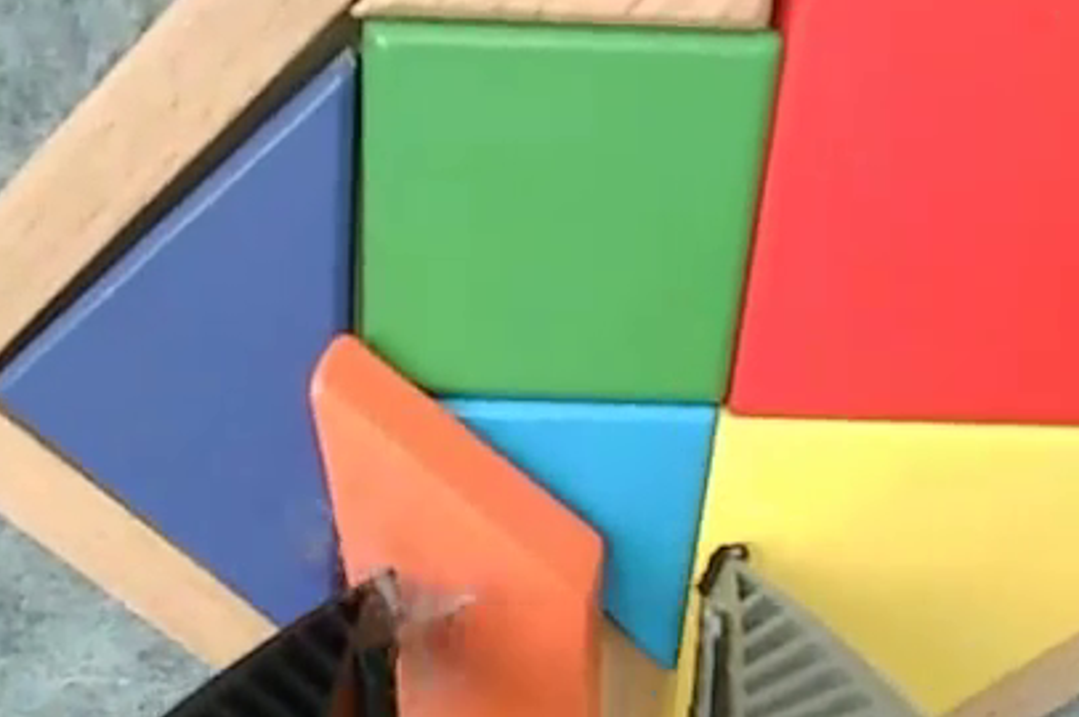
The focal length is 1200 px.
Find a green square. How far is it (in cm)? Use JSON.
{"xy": [556, 176], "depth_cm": 10.6}
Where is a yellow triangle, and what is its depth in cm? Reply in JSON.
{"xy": [952, 548], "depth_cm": 12.6}
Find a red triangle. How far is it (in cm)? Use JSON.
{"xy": [1016, 229], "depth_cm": 10.9}
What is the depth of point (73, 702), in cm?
14.8
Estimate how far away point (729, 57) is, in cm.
10.1
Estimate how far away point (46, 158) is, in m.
0.107
